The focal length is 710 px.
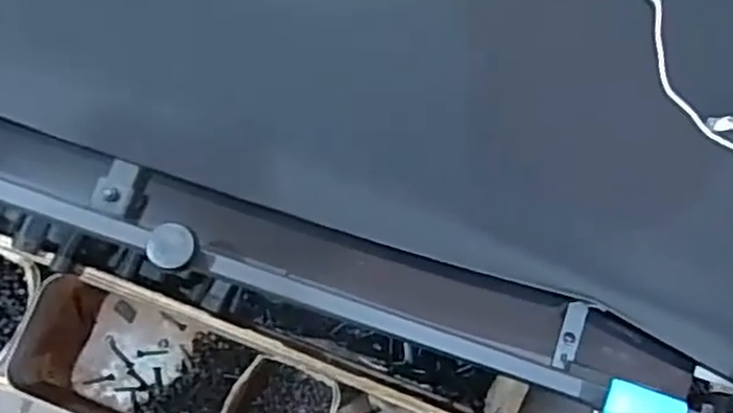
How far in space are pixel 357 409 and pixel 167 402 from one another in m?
0.206

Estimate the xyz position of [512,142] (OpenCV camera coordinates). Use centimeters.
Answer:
(11.9, -4.9, 56.6)

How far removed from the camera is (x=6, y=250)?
0.754m

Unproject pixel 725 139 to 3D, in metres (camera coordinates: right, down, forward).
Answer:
(0.270, -0.050, 0.511)

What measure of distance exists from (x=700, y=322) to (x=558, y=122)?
188mm

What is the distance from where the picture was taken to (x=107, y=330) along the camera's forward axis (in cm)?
81.1

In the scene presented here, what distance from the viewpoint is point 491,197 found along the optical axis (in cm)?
57.3

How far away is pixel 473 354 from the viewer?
0.482 m

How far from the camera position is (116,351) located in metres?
0.806

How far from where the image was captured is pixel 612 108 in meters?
0.532

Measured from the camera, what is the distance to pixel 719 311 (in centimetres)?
50.2

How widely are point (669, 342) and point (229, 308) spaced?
0.477 m

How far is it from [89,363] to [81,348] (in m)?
0.019

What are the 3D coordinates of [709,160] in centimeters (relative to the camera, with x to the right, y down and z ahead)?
(25.9, -3.4, 51.2)

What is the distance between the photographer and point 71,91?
0.690m

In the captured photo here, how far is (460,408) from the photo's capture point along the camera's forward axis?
792 millimetres
